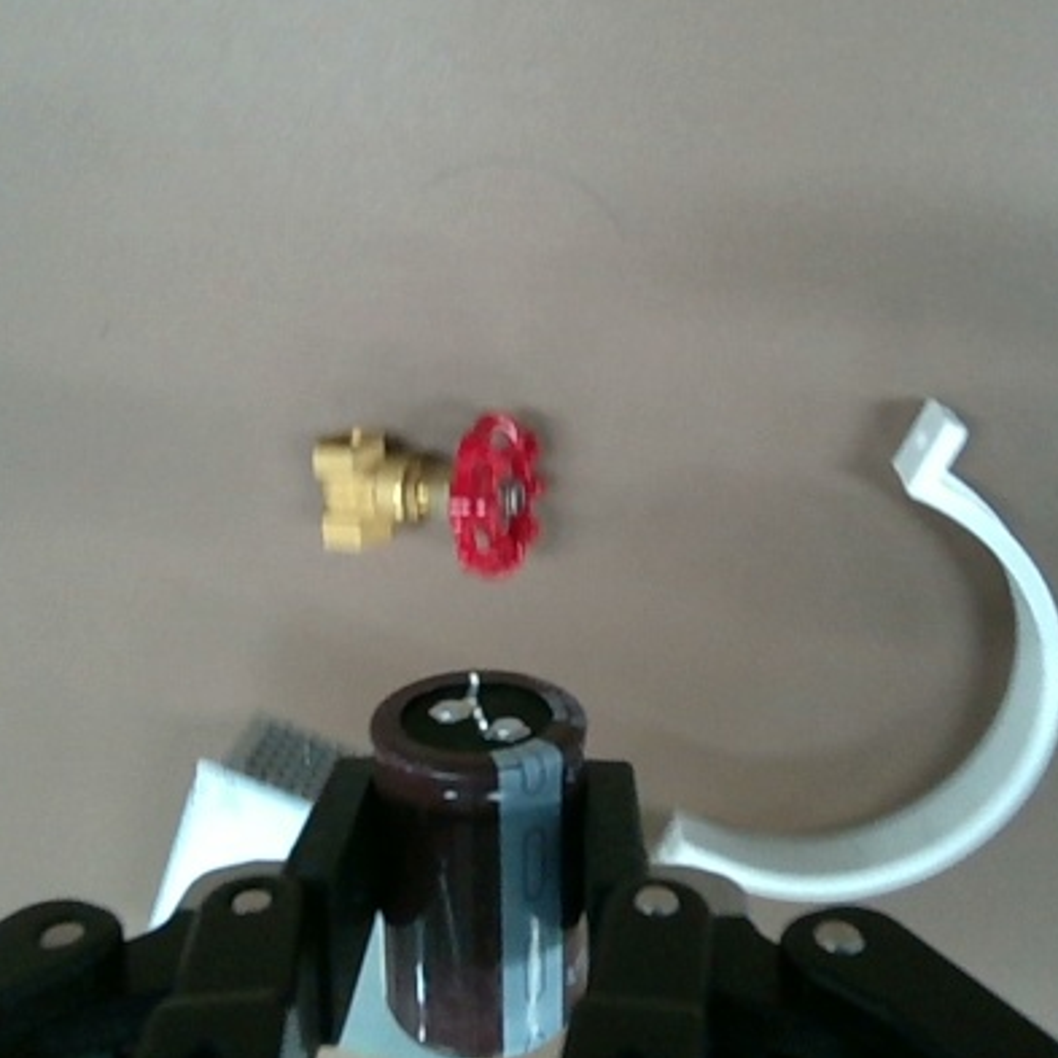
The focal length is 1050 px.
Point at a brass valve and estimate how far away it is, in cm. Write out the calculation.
Pixel: (383, 488)
Endpoints: (375, 431), (391, 537)
Size in pixels = sqrt((391 - 375)**2 + (537 - 431)**2) = 107 px
Real size ~ 3.5 cm
Distance = focal length * real size / size in pixels = 1050 * 3.5 / 107 = 34.3 cm
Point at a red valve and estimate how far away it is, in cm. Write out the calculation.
Pixel: (496, 488)
Endpoints: (496, 415), (496, 574)
Size in pixels = 574 - 415 = 159 px
Real size ~ 4.9 cm
Distance = focal length * real size / size in pixels = 1050 * 4.9 / 159 = 32.4 cm
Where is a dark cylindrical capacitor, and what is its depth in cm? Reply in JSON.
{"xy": [477, 752], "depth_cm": 13.9}
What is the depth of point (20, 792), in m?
0.417
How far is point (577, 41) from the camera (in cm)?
31.3
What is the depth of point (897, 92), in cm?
30.9
